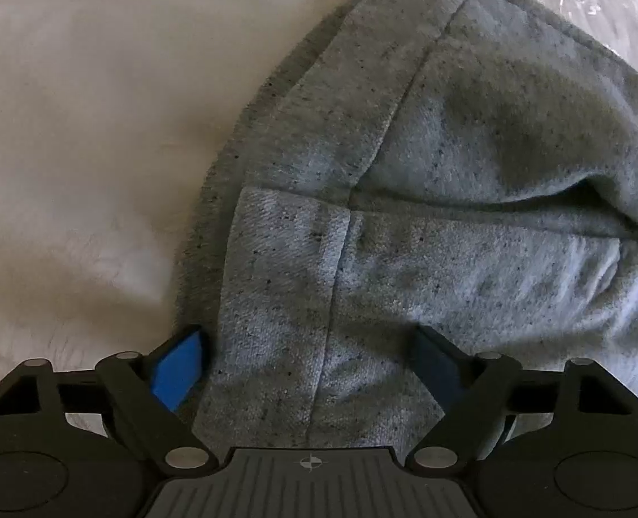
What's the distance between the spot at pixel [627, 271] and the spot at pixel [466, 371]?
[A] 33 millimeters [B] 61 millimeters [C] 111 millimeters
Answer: [C] 111 millimeters
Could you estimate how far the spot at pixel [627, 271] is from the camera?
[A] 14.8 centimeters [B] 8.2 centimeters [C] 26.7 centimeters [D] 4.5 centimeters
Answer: [A] 14.8 centimeters
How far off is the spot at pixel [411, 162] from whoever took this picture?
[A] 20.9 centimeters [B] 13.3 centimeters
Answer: [B] 13.3 centimeters
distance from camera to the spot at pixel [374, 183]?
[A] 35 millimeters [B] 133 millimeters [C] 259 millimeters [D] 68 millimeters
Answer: [B] 133 millimeters
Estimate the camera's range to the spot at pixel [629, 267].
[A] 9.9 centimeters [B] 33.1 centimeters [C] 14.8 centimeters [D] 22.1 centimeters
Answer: [C] 14.8 centimeters
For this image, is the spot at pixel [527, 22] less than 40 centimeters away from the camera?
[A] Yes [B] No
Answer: [A] Yes
